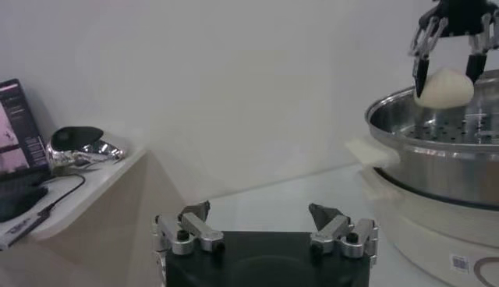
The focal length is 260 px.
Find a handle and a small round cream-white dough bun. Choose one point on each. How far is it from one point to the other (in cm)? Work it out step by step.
Handle: at (373, 154), depth ≈ 34.0 cm
Small round cream-white dough bun: at (447, 93), depth ≈ 37.2 cm
Offset in the image plane ≈ 15.4 cm
Depth offset = 37.2 − 34.0 = 3.2 cm
Straight-line distance = √(offset in the image plane² + depth offset²) = √(15.4² + 3.2²) = 15.7 cm
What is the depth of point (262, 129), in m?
0.673
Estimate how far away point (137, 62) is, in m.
0.628
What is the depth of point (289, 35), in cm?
58.6
